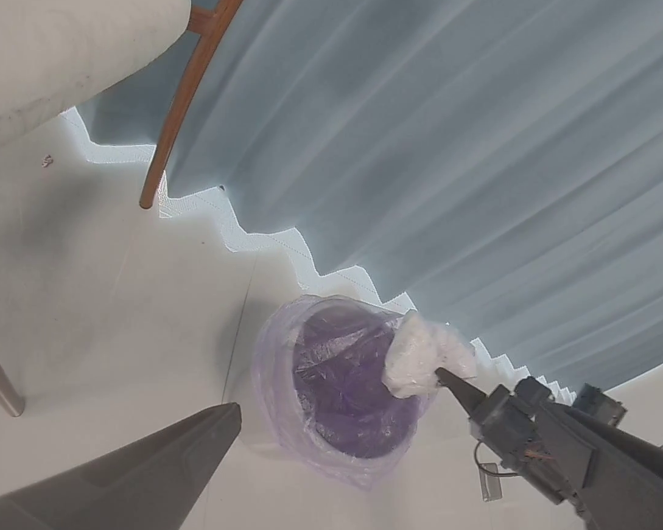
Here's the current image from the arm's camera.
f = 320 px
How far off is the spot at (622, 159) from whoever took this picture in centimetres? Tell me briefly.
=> That's 48.7 centimeters.
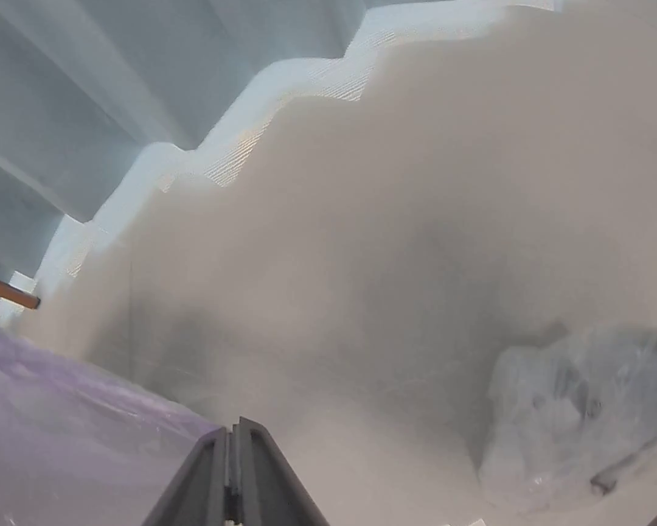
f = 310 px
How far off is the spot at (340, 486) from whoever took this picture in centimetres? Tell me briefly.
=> That's 20.0 centimeters.
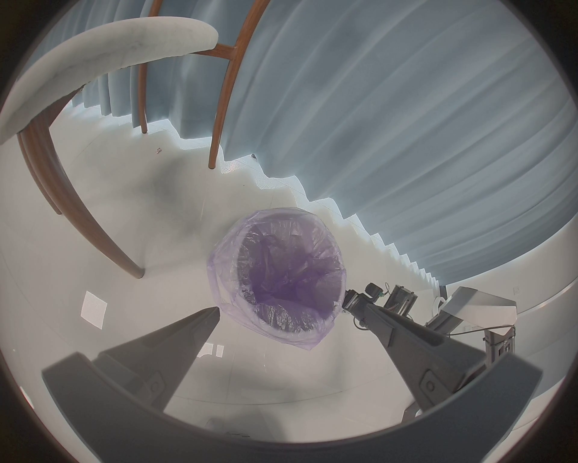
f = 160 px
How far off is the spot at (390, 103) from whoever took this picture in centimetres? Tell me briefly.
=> That's 33.4 centimeters.
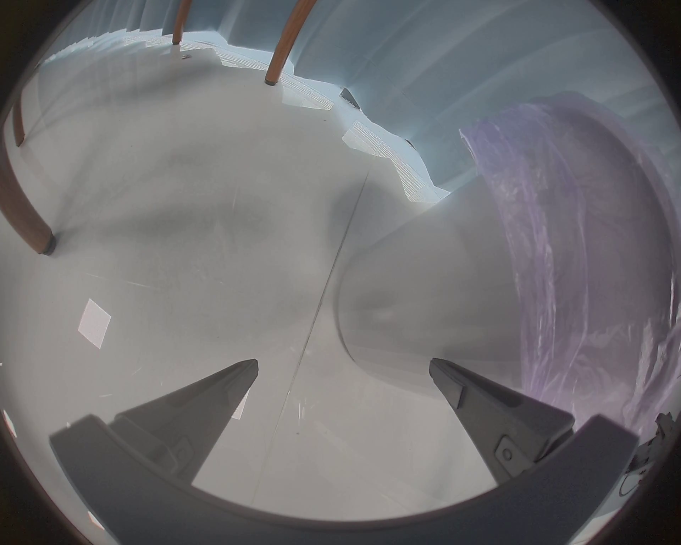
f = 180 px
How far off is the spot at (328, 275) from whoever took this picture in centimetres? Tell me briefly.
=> That's 20.8 centimeters.
